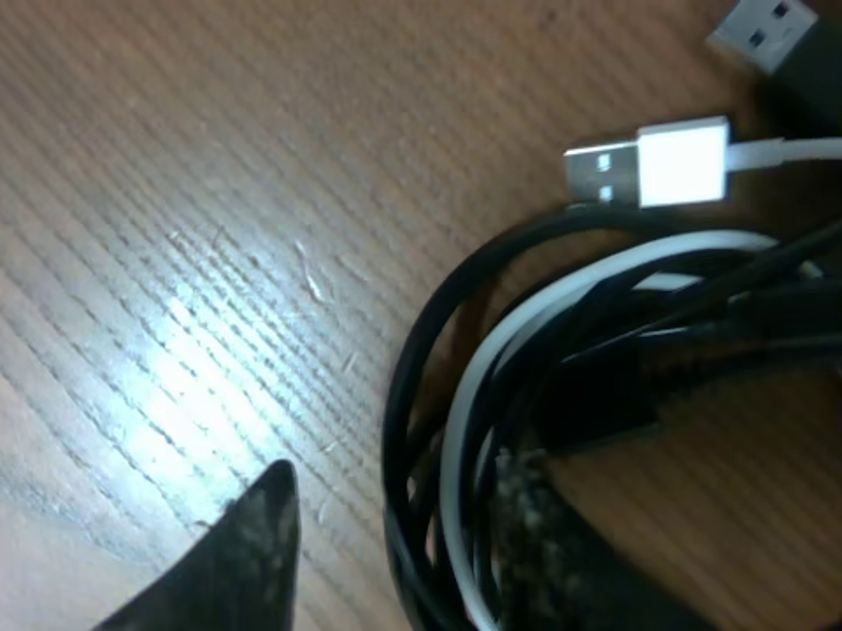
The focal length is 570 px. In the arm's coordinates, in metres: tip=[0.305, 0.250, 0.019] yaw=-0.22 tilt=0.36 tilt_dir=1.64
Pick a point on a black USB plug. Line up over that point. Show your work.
Black USB plug: pixel (839, 90)
Where the gripper would land: (390, 494)
Offset right in the image ≈ 0.074 m
Offset up in the image ≈ 0.071 m
Image right, in the arm's axes = (cos(yaw), sin(yaw)) = (cos(-0.22), sin(-0.22)) = (0.976, -0.218)
Image up, in the arm's axes = (-sin(yaw), cos(yaw)) = (0.218, 0.976)
Move = offset right * image right + offset up * image up = 0.074 * (0.976, -0.218) + 0.071 * (0.218, 0.976) = (0.088, 0.053) m
New position = tip + move = (0.305, 0.250) + (0.088, 0.053) = (0.393, 0.303) m
Distance to move = sqrt(0.088^2 + 0.053^2) = 0.103 m
Lined up before moving (within 0.02 m)? 0.103 >= 0.02, so no
